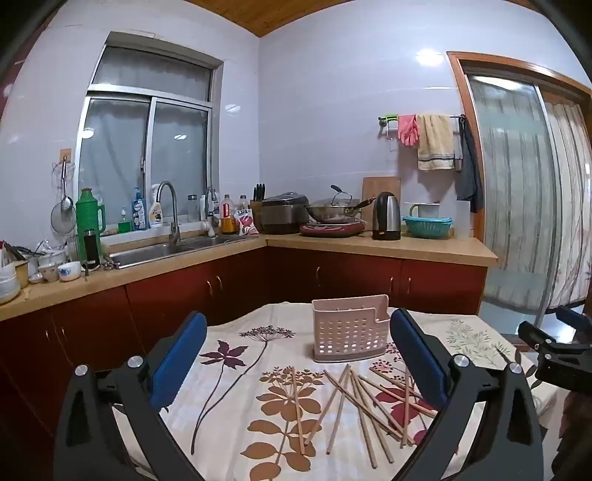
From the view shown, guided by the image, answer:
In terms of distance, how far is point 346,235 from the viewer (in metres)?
1.161

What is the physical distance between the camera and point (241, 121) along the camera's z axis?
1693 mm

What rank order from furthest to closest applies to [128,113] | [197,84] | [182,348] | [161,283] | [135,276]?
[197,84], [128,113], [161,283], [135,276], [182,348]

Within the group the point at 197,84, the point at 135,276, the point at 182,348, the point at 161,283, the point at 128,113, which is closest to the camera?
the point at 182,348

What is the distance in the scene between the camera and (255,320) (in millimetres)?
763

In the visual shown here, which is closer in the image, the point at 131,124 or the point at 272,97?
the point at 131,124

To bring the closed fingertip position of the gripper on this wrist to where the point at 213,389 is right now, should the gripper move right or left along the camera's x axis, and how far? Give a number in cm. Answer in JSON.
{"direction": "left", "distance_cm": 18.1}

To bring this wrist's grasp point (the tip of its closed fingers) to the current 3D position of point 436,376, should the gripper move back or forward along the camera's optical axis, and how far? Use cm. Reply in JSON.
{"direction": "back", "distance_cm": 6.8}

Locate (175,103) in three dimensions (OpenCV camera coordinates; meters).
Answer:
(-0.930, -1.106, 1.273)

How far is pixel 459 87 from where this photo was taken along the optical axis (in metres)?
0.886

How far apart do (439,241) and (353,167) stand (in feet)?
2.548

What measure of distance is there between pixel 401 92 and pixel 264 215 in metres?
1.253

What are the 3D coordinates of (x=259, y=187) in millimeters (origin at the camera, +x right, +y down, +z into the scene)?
(-265, -427, 1529)

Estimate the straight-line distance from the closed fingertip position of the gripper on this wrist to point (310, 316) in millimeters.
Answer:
663

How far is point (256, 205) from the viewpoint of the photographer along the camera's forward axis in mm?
1506

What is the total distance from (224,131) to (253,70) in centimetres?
84.0

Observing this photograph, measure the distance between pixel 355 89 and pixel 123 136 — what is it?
1.678m

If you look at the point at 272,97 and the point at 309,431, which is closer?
the point at 309,431

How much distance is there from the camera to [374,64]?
3.838 ft

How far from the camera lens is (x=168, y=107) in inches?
51.15

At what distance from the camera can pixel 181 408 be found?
12.78 inches

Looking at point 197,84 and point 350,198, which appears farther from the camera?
point 197,84

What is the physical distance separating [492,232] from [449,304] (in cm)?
91.5

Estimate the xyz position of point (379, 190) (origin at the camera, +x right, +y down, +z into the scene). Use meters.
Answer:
(0.521, -0.370, 1.354)

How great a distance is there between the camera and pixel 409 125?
1.076 metres

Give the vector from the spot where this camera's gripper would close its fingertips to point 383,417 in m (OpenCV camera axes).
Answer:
(0.158, 0.274, 0.177)

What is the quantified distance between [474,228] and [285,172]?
1.462 m
